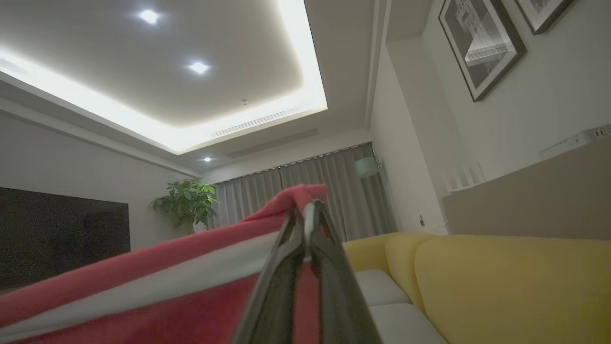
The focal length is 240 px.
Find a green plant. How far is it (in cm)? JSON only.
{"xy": [185, 204], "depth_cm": 309.4}
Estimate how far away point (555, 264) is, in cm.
42.2
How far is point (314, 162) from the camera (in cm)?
385.9
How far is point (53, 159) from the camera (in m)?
1.997
